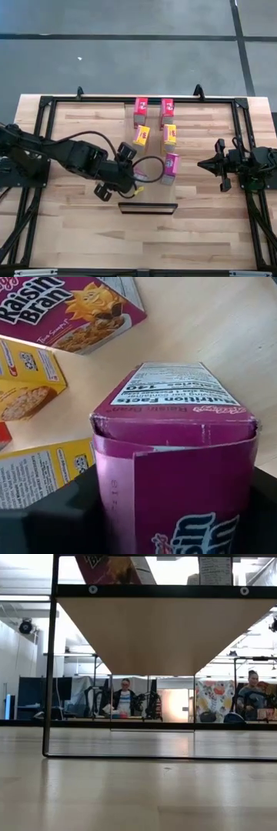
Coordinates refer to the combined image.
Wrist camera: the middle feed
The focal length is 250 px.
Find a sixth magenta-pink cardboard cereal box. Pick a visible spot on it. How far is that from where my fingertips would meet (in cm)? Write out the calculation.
Where the fingertips would meet: pixel (172, 461), depth: about 11.0 cm
Sixth magenta-pink cardboard cereal box: pixel (175, 458), depth: about 5.3 cm
Ahead = object depth - fingertip depth = 5.3 - 11.0 = -5.7 cm
Right of the fingertips: about -0.5 cm
Down from the fingertips: about -1.1 cm
Total distance = sqrt(ahead^2 + right^2 + down^2) = sqrt((-5.7)^2 + (-0.5)^2 + (-1.1)^2) = 5.8 cm
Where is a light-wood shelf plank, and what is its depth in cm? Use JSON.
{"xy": [239, 361], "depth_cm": 17.6}
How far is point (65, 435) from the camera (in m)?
0.252
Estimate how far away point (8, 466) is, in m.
0.140
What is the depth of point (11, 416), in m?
0.246
